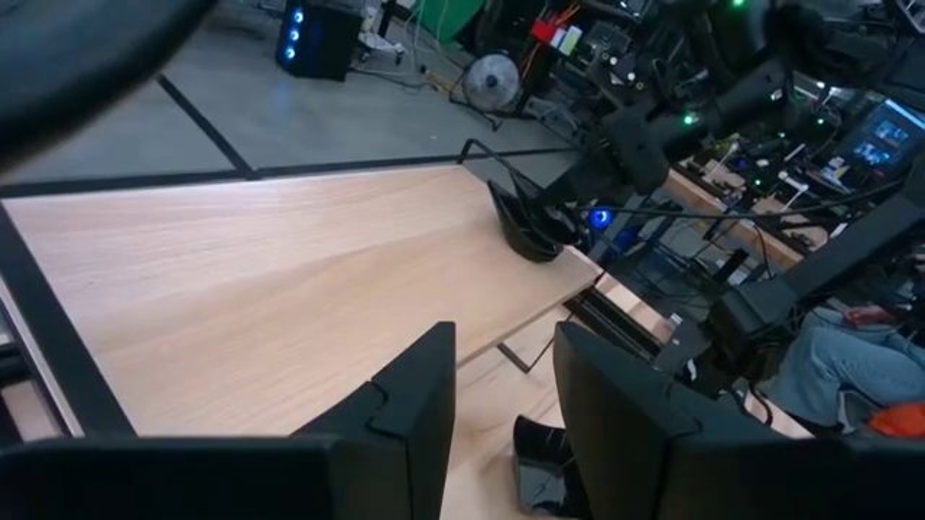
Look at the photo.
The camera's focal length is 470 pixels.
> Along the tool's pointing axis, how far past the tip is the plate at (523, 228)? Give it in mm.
about 315 mm
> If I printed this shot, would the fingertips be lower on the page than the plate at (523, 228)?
yes
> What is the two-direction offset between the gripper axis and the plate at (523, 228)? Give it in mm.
41 mm to the right and 58 mm down
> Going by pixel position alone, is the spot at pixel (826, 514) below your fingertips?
yes
